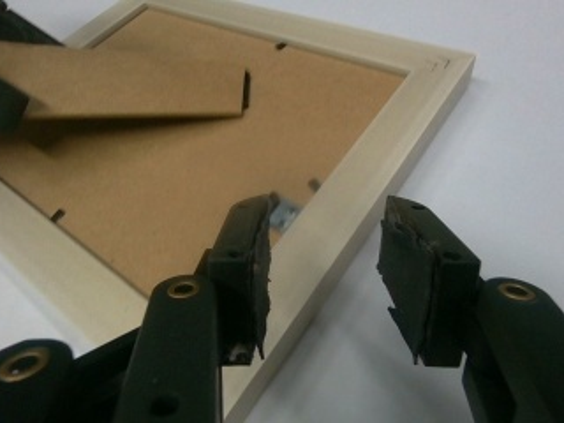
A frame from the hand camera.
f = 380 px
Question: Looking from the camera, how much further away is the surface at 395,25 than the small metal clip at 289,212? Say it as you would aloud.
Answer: Nine centimetres.

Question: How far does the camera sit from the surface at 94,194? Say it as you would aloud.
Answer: Eighteen centimetres.

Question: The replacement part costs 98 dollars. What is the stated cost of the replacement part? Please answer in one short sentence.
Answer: The replacement part costs 98 dollars.

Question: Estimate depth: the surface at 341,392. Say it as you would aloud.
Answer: Thirteen centimetres.

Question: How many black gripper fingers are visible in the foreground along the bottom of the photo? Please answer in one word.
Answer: Two

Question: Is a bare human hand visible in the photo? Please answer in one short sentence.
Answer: No, a bare human hand is not visible in the photo.

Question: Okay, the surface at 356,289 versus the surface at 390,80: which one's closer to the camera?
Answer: The surface at 356,289.

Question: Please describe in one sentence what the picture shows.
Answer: The picture shows the back of a pale wooden frame with a brown backing board and a brown strut, lying on a white surface, with black gripper fingers in the foreground.

